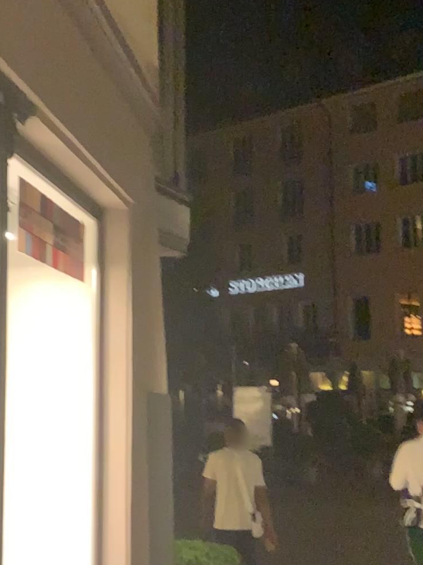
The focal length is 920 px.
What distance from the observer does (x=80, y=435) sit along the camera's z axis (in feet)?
15.5

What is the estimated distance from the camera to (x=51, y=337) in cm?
482

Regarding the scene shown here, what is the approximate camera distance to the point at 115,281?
4930 mm

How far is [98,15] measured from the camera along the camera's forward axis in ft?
13.4

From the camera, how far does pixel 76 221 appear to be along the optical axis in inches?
181

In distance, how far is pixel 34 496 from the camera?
4.73 meters

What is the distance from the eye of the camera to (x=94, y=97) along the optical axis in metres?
4.09

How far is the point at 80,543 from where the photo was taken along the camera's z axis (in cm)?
463

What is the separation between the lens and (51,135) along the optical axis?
3.53 meters
